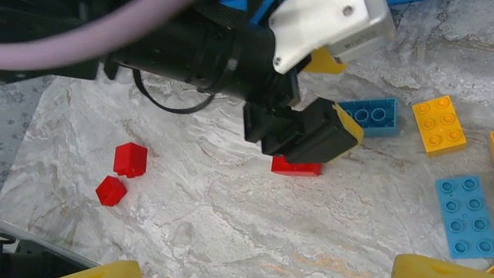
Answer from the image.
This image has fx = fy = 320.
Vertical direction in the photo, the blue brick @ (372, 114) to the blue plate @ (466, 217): down.
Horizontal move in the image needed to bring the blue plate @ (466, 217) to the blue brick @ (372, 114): left.
